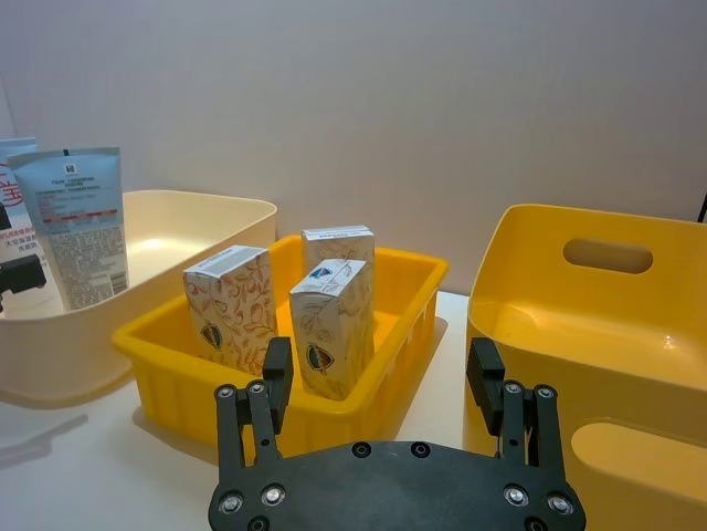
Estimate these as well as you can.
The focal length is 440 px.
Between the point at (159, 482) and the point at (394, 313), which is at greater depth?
The point at (394, 313).
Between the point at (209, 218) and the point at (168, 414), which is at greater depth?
The point at (209, 218).
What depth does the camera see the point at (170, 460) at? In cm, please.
28.1 cm.
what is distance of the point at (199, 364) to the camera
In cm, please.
25.8 cm.
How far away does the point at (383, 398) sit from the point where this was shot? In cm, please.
29.6 cm.
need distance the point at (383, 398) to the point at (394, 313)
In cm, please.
16.5 cm.
